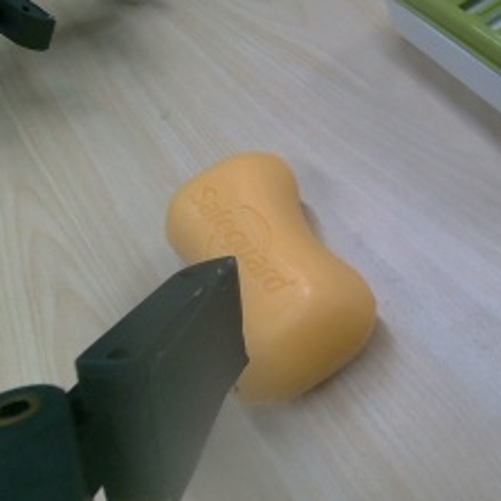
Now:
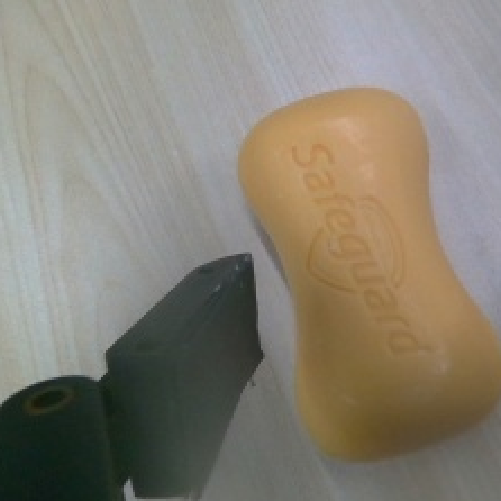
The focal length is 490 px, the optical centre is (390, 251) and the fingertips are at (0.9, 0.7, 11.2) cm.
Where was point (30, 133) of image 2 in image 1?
[33, 273]
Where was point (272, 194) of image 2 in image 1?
[181, 228]
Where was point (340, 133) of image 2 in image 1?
[221, 176]
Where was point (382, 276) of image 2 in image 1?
[255, 249]
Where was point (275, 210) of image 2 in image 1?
[184, 238]
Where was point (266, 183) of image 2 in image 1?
[177, 224]
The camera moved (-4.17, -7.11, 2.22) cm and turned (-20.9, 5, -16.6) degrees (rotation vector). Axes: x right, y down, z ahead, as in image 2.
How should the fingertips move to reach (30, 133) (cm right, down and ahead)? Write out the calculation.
Match in image 1: (33, 273)
Lens distortion: small
With the camera's turn undone = (33, 273) rotated by (20.9, -5, 16.6) degrees = (-39, -47)
Disparity in y = -47 − 133 = -180 px
Pixels from centre = -47 − 251 = -298 px
Depth = (focal length × move down − pixels from centre × move ahead) ÷ disparity = (490 × (-7.11) − (-298) × 2.22) ÷ (-180) = (-3483.9 − (-661.56)) ÷ (-180) = -2822.34 ÷ (-180) = 15.7 cm
Right of the camera ≈ -11.7 cm
Down from the camera ≈ -3.8 cm
From the fingertips = (right, down, depth) − fingertips = (-11.7, -3.8, 15.7) − (0.9, 0.7, 11.2) = (-12.6, -4.5, 4.5) cm
Between the fingers? no
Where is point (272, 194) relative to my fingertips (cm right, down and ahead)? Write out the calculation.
Match in image 1: (181, 228)
Lens distortion: small
With the camera's turn undone = (181, 228) rotated by (20.9, -5, 16.6) degrees = (147, -45)
Disparity in y = -45 − 194 = -239 px
Pixels from centre = -45 − 251 = -296 px
Depth = (focal length × move down − pixels from centre × move ahead) ÷ disparity = (490 × (-7.11) − (-296) × 2.22) ÷ (-239) = (-3483.9 − (-657.12)) ÷ (-239) = -2826.78 ÷ (-239) = 11.8 cm
Right of the camera = (x − centre x) × depth ÷ focal length = (272 − 390) × 11.8 ÷ 490 = -2.8 cm
Down from the camera = (y − centre y) × depth ÷ focal length = (194 − 251) × 11.8 ÷ 490 = -1.4 cm
From the fingertips = (right, down, depth) − fingertips = (-2.8, -1.4, 11.8) − (0.9, 0.7, 11.2) = (-3.7, -2.1, 0.6) cm
Between the fingers? maybe
